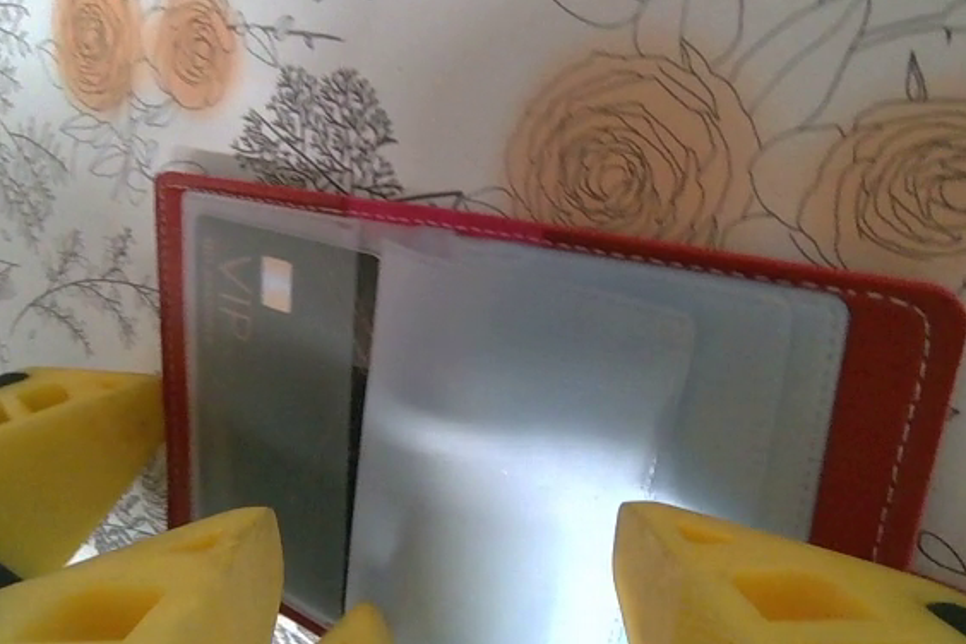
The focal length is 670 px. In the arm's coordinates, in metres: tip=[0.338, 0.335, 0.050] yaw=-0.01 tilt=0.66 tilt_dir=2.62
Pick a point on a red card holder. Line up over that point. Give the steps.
Red card holder: pixel (905, 339)
Spot straight below the gripper: (533, 469)
Error right in the image: about 0.052 m
Error up in the image: about 0.028 m
Image right, in the arm's axes = (cos(yaw), sin(yaw)) = (cos(-0.01), sin(-0.01)) = (1.000, -0.010)
Image up, in the arm's axes = (-sin(yaw), cos(yaw)) = (0.010, 1.000)
Move = error right * image right + error up * image up = 0.052 * (1.000, -0.010) + 0.028 * (0.010, 1.000) = (0.052, 0.027) m
New position = tip + move = (0.338, 0.335) + (0.052, 0.027) = (0.390, 0.362) m
Distance to move = sqrt(0.052^2 + 0.027^2) = 0.059 m
Lined up before the move (within 0.02 m)? 0.059 >= 0.02, so no
